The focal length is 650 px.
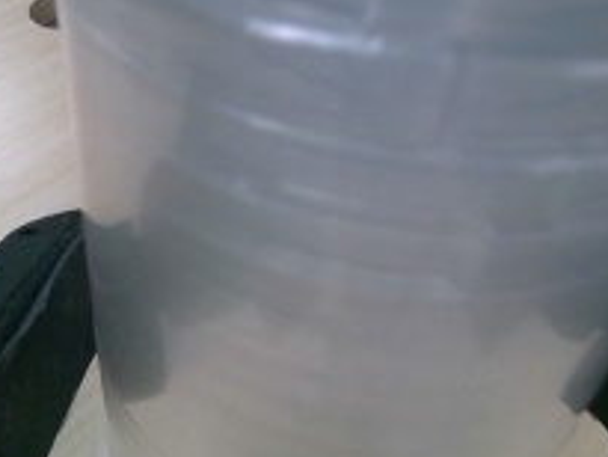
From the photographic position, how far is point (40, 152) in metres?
0.283

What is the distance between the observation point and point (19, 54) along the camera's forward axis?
1.089ft

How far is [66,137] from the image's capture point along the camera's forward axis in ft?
0.957

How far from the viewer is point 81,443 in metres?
0.199

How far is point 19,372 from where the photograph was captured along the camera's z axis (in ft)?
0.229

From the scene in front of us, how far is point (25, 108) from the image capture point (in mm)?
303

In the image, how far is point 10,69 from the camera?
32.2 cm

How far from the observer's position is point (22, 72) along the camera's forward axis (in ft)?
1.056

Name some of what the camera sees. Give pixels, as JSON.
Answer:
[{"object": "tall translucent ribbed plastic cup", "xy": [398, 221]}]
